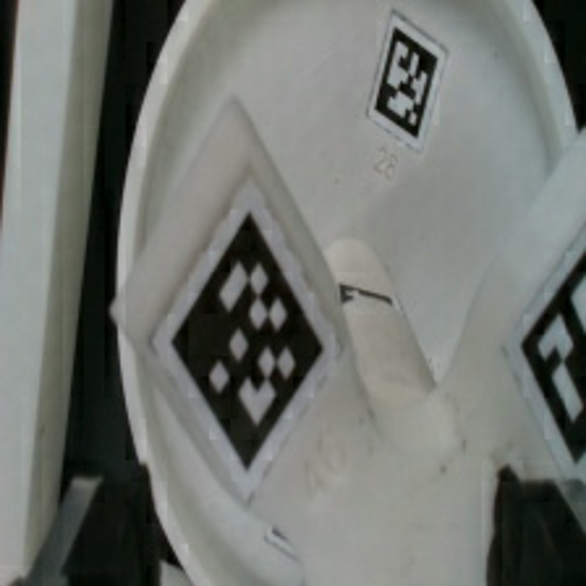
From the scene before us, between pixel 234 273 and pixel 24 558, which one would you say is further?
pixel 24 558

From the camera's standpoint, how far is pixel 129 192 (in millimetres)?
169

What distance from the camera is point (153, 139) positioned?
16.8 cm

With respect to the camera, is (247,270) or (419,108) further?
(419,108)

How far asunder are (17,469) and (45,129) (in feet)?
0.270

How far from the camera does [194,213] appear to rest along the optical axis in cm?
7.0

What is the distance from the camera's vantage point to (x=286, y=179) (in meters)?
0.183

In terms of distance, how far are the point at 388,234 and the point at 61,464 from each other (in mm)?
171

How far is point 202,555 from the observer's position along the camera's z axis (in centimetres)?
19.8

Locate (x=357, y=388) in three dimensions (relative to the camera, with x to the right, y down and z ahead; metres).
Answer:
(0.011, 0.010, 0.076)

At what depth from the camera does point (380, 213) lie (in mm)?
185

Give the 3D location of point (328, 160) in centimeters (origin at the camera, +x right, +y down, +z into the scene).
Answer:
(1.4, -3.2, 18.1)

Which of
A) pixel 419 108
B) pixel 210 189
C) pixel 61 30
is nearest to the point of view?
pixel 210 189

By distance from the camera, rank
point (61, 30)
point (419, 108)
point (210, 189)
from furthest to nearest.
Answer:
point (419, 108) → point (61, 30) → point (210, 189)

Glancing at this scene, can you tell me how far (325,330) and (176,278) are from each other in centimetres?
2.7

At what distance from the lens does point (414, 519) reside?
0.081m

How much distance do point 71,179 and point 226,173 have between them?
0.128m

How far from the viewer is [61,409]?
19.4 centimetres

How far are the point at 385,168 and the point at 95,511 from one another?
0.142 meters

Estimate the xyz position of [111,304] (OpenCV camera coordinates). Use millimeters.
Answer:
(-88, 4, 196)

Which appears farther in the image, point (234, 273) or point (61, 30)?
point (61, 30)

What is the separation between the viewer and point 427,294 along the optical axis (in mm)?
190

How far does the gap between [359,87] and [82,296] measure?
0.454 ft
